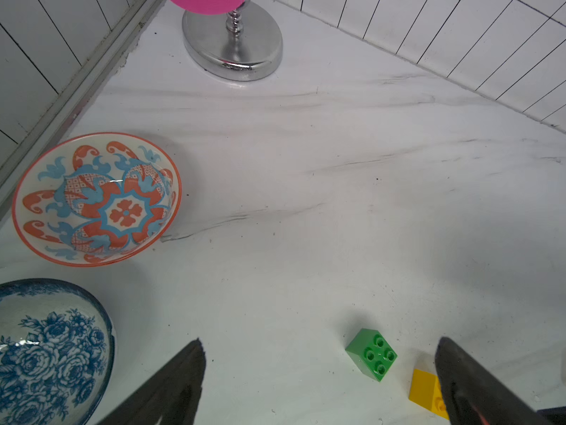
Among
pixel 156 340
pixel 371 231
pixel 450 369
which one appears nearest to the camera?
pixel 450 369

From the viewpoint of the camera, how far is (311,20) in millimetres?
433

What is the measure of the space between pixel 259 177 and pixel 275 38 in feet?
0.716

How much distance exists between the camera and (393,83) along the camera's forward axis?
0.418 meters

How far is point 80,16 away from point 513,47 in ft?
2.244

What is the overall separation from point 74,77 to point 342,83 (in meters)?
0.390

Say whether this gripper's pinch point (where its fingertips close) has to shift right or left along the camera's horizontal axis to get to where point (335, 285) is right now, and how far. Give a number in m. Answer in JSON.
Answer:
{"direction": "right", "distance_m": 0.054}

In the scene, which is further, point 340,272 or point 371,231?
point 371,231

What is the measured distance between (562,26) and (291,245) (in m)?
0.557

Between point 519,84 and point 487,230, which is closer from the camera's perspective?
point 487,230

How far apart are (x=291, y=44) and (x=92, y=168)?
0.335m

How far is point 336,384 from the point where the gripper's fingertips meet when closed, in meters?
0.204

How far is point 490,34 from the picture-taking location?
15.01 inches

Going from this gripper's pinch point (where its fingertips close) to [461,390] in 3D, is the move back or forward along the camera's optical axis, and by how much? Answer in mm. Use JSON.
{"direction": "back", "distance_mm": 29}

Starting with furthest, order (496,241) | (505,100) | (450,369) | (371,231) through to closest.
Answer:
(505,100)
(496,241)
(371,231)
(450,369)

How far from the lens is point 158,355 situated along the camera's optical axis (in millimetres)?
240

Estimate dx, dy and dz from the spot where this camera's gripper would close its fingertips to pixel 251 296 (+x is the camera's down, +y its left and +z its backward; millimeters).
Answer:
(36, 44, -173)

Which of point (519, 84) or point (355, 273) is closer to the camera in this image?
point (355, 273)

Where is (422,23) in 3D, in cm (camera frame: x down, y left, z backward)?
(-31.5, -24.9, -40.0)

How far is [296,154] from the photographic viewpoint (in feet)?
1.102

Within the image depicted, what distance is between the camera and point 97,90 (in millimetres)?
320

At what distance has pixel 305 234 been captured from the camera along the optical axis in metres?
0.299

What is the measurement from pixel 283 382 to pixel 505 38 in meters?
0.610

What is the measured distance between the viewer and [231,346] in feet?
0.818

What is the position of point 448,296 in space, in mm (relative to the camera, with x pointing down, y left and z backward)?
(108, -226, -301)

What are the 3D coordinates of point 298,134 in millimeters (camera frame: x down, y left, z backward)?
(-106, -25, -347)

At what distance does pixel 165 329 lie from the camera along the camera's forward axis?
0.247 metres
